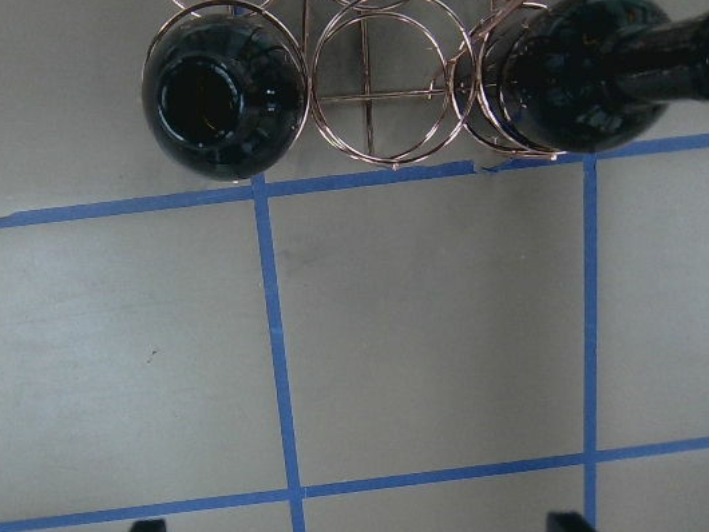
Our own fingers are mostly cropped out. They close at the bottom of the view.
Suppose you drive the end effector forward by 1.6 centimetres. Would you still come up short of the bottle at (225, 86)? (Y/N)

Y

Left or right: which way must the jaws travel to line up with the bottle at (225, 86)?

left

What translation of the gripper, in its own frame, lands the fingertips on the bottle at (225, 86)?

3.6 centimetres to the left; 11.9 centimetres up; 3.1 centimetres forward

